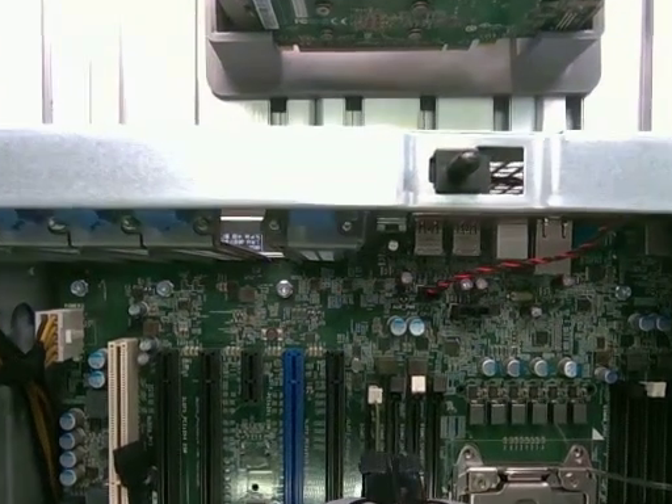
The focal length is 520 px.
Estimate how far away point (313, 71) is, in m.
0.26
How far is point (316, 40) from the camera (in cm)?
24.3
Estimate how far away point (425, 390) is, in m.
0.25
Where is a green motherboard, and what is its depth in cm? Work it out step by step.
Location: (319, 11)
Endpoints: (255, 11), (596, 11)
Size in the image = 596 − 255 = 341 px
Physical size ≈ 14.5 cm
Depth = focal length × physical size / size in the image = 520 × 14.5 / 341 = 22.1 cm
